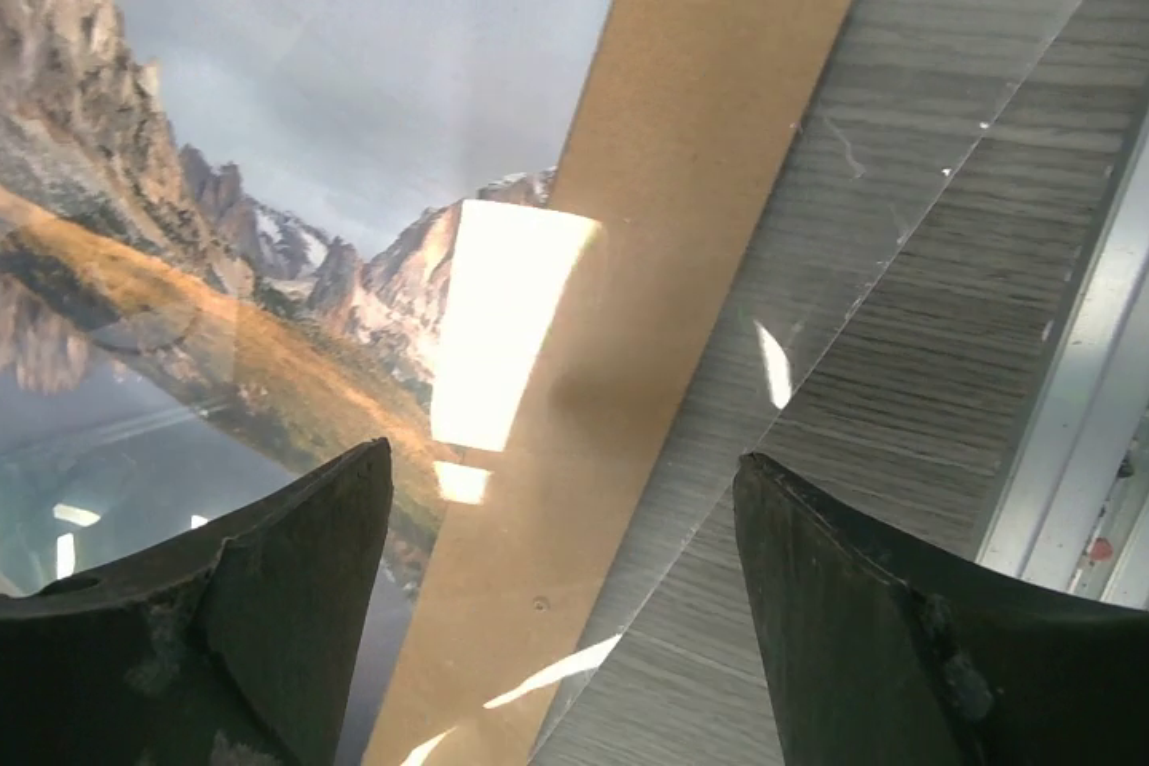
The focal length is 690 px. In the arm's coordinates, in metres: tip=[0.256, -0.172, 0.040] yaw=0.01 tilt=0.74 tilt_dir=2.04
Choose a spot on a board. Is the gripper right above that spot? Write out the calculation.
Board: at (656, 240)
Going straight down, the gripper lands at: (601, 426)
Gap right in the picture ≈ 0.012 m
Gap up in the picture ≈ 0.047 m
Picture right, in the arm's axes = (cos(yaw), sin(yaw)) = (cos(0.01), sin(0.01)) = (1.000, 0.010)
Picture up, in the arm's axes = (-sin(yaw), cos(yaw)) = (-0.010, 1.000)
Move = gap right × picture right + gap up × picture up = 0.012 × (1.000, 0.010) + 0.047 × (-0.010, 1.000) = (0.012, 0.047) m
Target = tip + move = (0.256, -0.172) + (0.012, 0.047) = (0.268, -0.125) m
Length of the move = √(0.012² + 0.047²) = 0.049 m
Lined up (within 0.02 m)? 0.049 ≥ 0.02, so no
